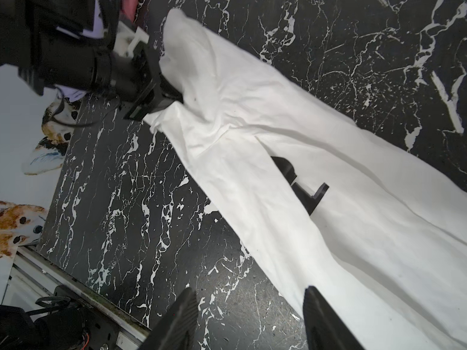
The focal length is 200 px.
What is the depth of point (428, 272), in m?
0.21
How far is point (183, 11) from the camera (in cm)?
44.4
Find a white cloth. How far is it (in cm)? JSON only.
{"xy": [409, 255], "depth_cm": 22.1}
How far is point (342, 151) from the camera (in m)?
0.26
